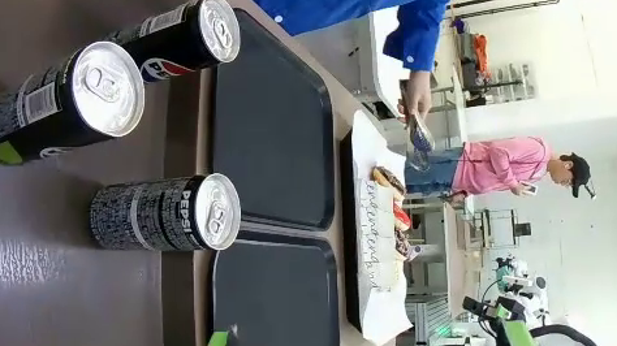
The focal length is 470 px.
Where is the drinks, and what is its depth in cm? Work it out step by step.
Location: (167, 215)
Edge pixels: (163, 179), (166, 251)
Size in pixels = sqrt((166 - 163)^2 + (251 - 179)^2) = 72 px
Physical size ≈ 4.9 cm
Depth = focal length * physical size / size in pixels = 470 * 4.9 / 72 = 32.0 cm
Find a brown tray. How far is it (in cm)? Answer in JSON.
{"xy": [26, 295], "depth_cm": 26.7}
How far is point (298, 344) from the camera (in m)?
0.632
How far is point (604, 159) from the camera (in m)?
4.522
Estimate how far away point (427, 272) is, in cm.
291.2
